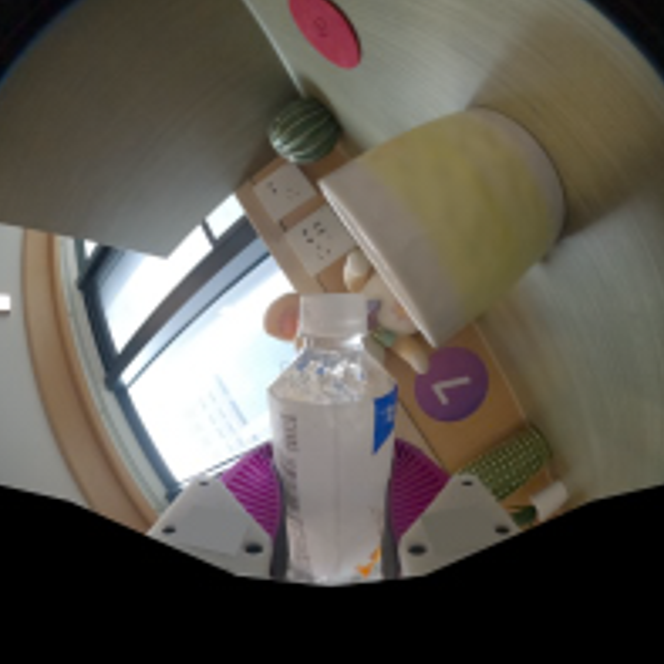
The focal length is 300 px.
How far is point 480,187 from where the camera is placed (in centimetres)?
8.5

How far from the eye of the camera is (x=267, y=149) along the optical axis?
431 millimetres

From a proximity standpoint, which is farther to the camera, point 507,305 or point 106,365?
point 106,365

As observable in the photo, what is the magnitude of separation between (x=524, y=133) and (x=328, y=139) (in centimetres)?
32.4

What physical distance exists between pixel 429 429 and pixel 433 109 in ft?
1.404

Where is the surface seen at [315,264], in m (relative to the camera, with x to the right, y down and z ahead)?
(-0.026, -0.105, 0.452)

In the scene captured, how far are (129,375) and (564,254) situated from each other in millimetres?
1811

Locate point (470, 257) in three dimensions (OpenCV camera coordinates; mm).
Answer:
(48, -26, 93)

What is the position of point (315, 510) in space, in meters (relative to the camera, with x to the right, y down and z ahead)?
(-0.007, 0.075, 0.107)

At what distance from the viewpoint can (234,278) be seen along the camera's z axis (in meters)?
1.218

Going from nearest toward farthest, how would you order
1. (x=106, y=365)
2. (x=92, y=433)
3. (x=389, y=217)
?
(x=389, y=217), (x=92, y=433), (x=106, y=365)

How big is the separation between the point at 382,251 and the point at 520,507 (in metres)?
0.482

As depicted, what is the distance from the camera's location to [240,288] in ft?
4.098

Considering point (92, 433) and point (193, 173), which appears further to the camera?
point (92, 433)

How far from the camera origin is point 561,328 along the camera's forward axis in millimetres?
152

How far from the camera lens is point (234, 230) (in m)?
1.077

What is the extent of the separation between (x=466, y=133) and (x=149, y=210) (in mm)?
474

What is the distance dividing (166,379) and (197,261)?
25.73 inches

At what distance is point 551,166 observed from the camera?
77mm

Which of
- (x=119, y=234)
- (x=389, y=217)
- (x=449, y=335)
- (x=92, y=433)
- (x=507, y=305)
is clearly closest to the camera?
(x=389, y=217)

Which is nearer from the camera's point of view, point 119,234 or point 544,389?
point 544,389

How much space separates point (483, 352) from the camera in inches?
15.96

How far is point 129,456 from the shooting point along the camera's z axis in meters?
1.214
